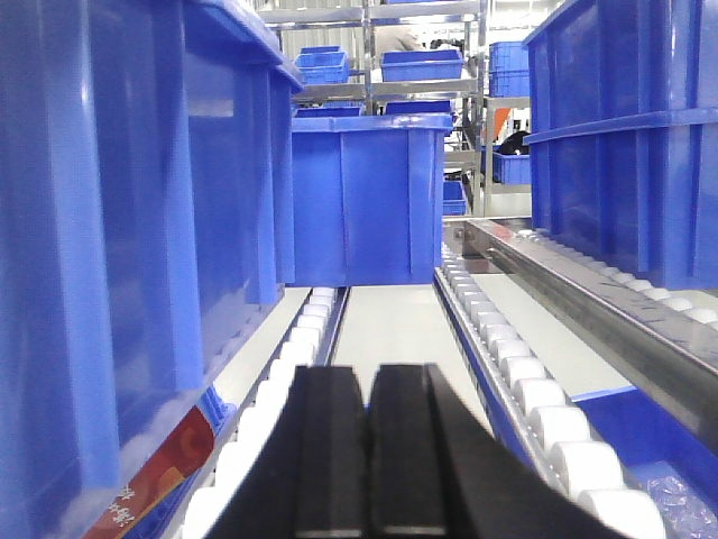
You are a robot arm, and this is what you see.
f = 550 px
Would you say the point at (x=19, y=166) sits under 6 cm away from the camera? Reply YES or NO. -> NO
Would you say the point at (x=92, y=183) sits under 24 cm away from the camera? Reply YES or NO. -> YES
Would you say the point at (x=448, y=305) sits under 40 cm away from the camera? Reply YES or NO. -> NO
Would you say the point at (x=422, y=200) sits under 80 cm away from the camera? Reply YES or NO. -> YES
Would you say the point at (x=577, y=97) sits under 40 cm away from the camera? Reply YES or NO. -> NO
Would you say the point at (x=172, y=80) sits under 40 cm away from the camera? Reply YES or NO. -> YES
